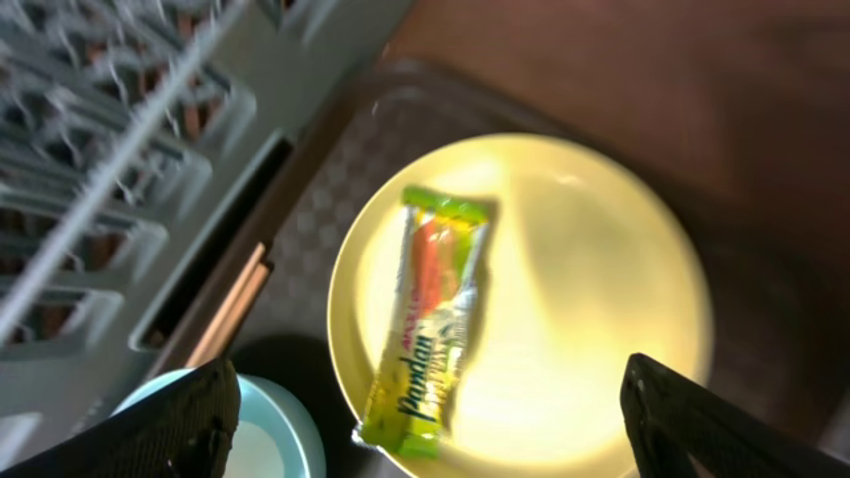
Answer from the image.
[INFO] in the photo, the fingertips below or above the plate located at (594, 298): Below.
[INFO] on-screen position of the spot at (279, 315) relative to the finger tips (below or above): Above.
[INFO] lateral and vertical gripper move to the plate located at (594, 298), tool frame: 9.0cm right; 5.2cm down.
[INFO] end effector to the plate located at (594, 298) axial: 12.1cm.
